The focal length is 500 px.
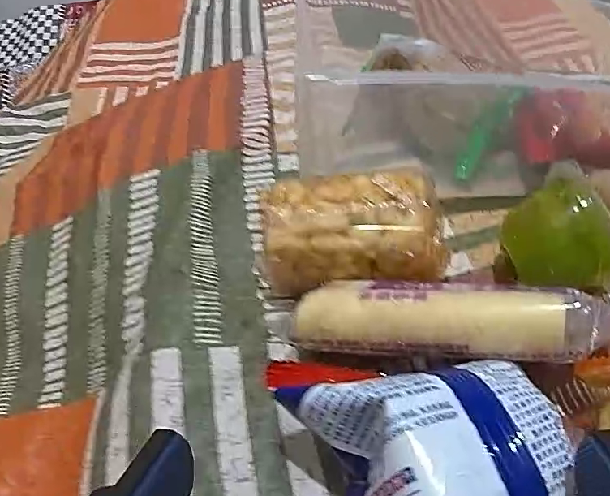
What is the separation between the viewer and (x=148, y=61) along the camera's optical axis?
0.543 metres

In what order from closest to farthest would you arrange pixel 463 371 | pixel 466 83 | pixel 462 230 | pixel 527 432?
pixel 527 432
pixel 463 371
pixel 466 83
pixel 462 230

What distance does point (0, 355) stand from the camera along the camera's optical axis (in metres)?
0.247

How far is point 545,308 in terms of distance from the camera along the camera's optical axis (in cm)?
14.4

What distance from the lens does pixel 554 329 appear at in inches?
5.56

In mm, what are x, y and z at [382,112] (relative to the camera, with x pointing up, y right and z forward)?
(57, 31, 204)

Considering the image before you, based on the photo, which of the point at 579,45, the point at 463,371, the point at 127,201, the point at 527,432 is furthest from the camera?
the point at 579,45

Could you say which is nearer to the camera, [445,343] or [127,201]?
[445,343]

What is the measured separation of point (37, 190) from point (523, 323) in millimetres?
304

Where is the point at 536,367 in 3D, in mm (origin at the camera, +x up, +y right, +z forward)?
(-40, 78, 153)

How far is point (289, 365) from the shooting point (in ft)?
0.466

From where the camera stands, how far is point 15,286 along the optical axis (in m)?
0.265

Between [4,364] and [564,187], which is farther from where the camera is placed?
[4,364]

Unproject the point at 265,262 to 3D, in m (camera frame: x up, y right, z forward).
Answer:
(-0.006, -0.016, 0.206)

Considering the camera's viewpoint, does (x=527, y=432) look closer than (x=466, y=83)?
Yes

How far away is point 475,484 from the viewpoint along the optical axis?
3.92 inches

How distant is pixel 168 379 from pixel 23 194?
0.207 meters

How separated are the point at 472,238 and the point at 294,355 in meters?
0.098

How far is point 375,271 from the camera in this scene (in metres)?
0.199

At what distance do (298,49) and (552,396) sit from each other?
0.571ft

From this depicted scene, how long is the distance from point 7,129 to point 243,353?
432 millimetres

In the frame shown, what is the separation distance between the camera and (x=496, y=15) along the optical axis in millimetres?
308

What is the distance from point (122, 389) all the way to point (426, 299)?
0.404 ft
